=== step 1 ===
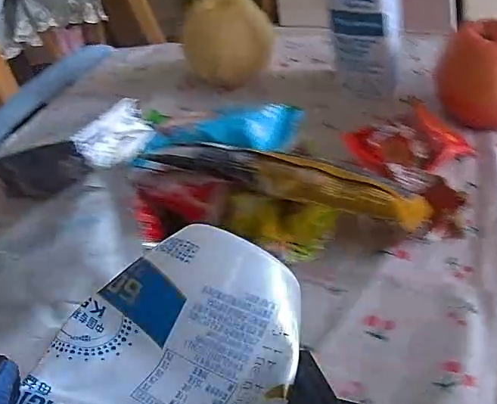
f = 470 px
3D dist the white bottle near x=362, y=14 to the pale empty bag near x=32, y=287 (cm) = 26.5
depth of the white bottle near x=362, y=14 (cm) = 29.6
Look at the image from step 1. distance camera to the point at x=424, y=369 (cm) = 17.3
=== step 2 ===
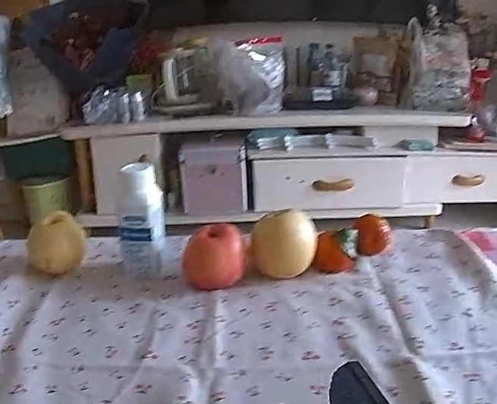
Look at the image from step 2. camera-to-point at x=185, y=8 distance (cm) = 162.3
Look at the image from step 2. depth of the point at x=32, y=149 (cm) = 158.7
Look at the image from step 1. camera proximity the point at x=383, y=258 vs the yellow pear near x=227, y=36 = point at x=383, y=258
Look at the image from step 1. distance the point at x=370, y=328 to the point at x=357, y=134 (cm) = 12.2
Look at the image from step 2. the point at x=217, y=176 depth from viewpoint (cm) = 153.5
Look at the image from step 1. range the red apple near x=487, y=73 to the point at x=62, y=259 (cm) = 26.3
